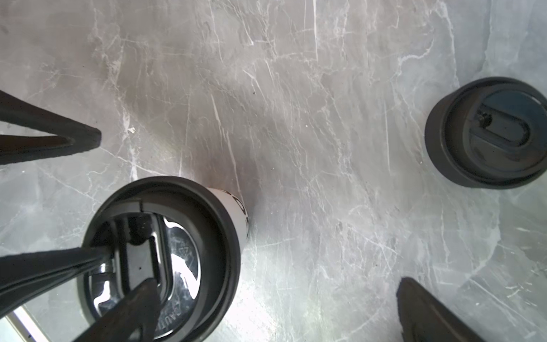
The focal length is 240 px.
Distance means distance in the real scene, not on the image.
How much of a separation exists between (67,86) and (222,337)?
295 mm

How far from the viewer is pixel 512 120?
185 mm

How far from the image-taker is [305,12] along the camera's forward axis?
0.242 metres

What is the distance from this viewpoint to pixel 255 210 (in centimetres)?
24.4

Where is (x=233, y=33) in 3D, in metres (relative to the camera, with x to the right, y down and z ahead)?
(-0.042, -0.137, 0.248)

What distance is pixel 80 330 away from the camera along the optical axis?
0.257 metres

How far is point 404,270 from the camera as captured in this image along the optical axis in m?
0.232

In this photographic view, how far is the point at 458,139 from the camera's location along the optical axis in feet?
0.632

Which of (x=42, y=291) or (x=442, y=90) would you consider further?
(x=442, y=90)

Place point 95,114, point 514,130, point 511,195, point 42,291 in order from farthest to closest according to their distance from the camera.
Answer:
point 95,114 > point 511,195 > point 514,130 > point 42,291

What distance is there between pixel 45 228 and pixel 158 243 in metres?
0.229

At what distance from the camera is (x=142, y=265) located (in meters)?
0.124

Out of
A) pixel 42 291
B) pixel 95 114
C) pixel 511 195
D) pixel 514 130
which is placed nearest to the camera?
pixel 42 291

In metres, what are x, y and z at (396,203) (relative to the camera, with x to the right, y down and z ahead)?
(0.119, 0.028, 0.233)

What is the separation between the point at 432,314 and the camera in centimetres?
7.6

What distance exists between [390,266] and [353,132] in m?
0.124

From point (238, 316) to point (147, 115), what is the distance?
0.211m

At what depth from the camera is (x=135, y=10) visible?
257 millimetres

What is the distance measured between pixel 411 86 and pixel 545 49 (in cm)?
13.2

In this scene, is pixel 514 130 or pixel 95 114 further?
pixel 95 114

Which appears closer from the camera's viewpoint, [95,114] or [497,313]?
[497,313]

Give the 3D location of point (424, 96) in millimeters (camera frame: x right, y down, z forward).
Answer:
(149, -69, 231)

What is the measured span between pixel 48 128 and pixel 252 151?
15.2cm
